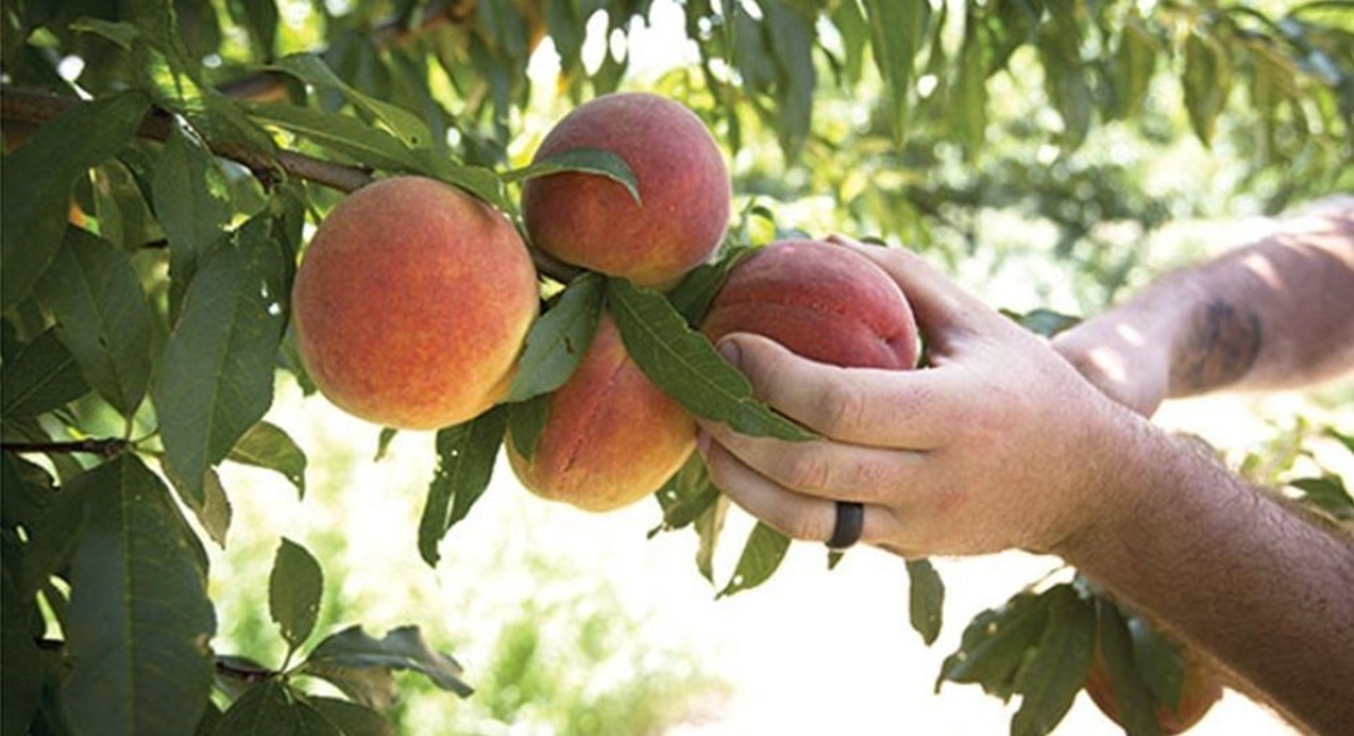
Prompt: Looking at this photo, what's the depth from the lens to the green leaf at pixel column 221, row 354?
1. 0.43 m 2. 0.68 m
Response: 2. 0.68 m

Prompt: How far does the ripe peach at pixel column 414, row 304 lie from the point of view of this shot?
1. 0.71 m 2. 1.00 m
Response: 1. 0.71 m

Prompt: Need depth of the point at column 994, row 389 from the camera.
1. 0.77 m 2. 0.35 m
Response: 1. 0.77 m

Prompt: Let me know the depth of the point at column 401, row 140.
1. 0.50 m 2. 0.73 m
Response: 2. 0.73 m

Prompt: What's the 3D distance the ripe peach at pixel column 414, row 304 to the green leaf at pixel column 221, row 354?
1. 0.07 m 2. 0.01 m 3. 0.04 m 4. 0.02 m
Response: 1. 0.07 m

